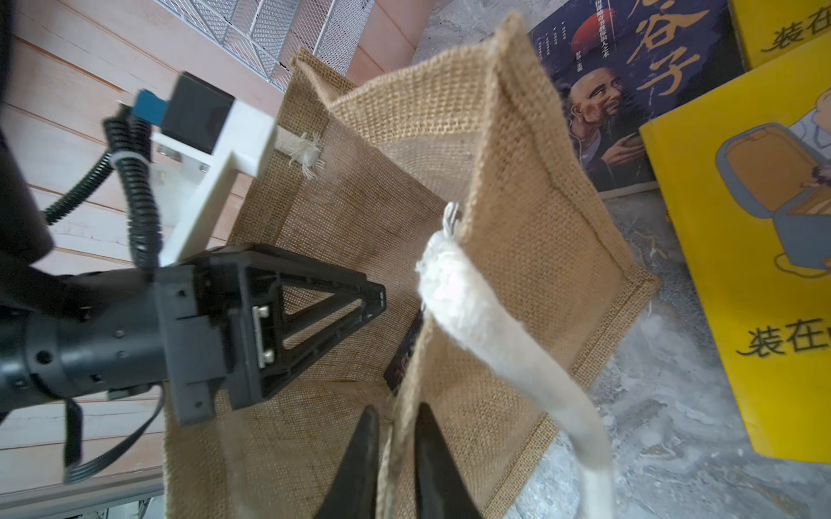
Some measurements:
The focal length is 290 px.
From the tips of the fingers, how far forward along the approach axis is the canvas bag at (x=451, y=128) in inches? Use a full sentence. For the fingertips to be even with the canvas bag, the arm must advance 1.4 inches.
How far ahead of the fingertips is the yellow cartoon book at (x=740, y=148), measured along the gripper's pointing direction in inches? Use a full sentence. The approach depth from the fingertips to the yellow cartoon book at (x=740, y=148) is about 5.4 inches.
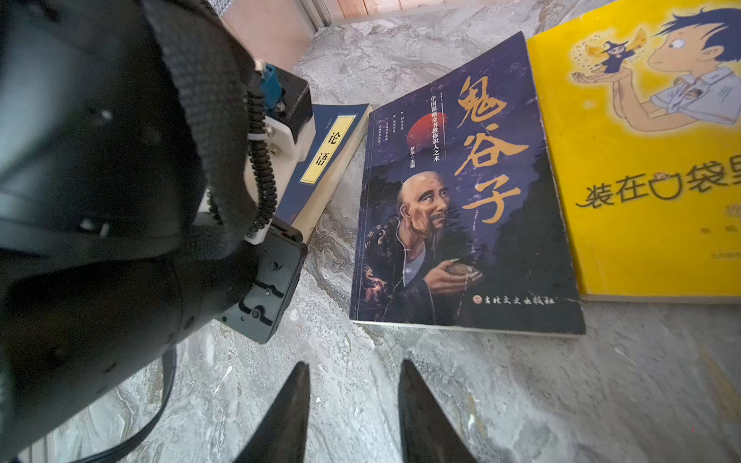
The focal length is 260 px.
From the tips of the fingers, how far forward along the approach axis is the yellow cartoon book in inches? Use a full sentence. For the fingertips to be even with the yellow cartoon book, the arm must advance 5.4 inches.
